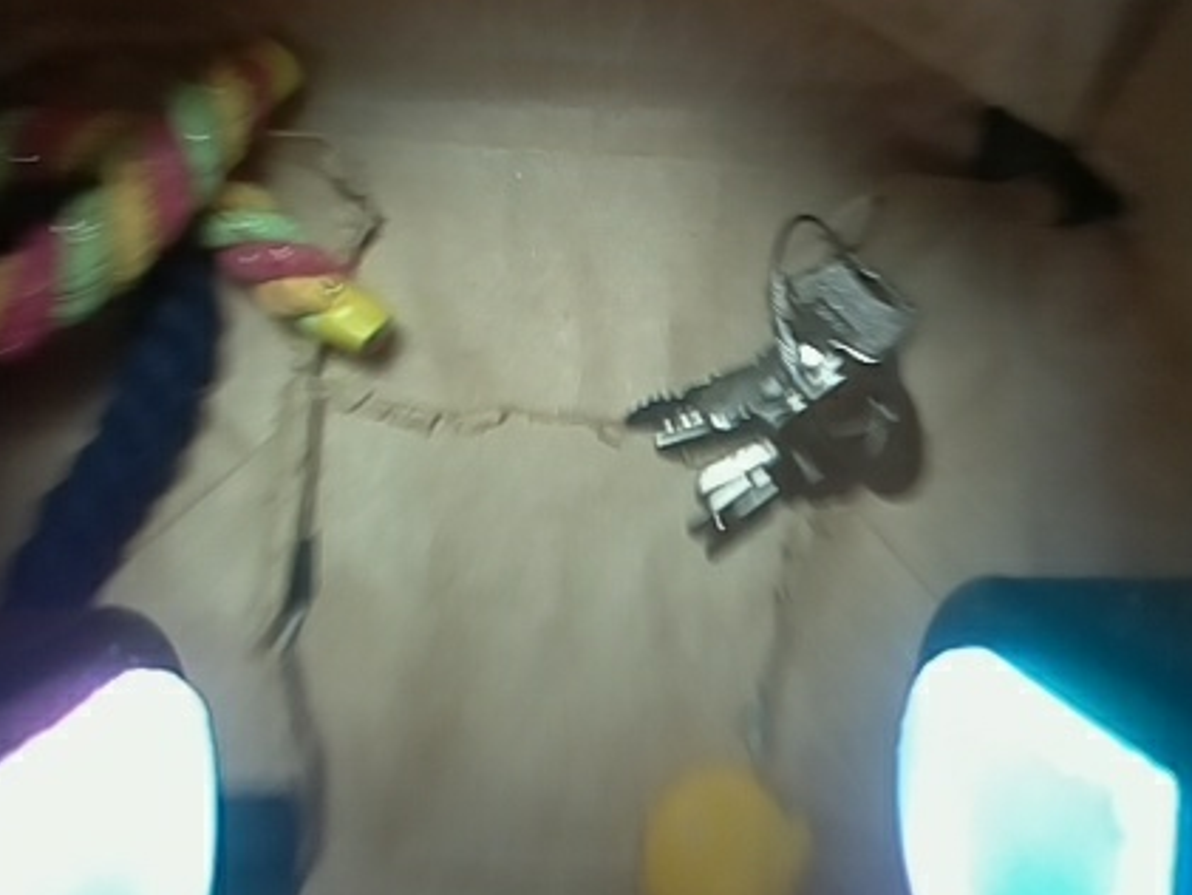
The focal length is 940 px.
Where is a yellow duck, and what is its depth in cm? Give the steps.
Location: (723, 853)
Endpoints: (640, 843), (796, 882)
Span in pixels = √((796 − 640)² + (882 − 843)²) = 161 px
Actual span ≈ 3.0 cm
Depth = focal length × actual span / span in pixels = 940 × 3.0 / 161 = 17.5 cm
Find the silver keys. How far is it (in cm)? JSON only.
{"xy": [782, 397], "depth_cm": 20.2}
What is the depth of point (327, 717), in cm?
18.3
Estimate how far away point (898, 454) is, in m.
0.199
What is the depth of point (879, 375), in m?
0.202
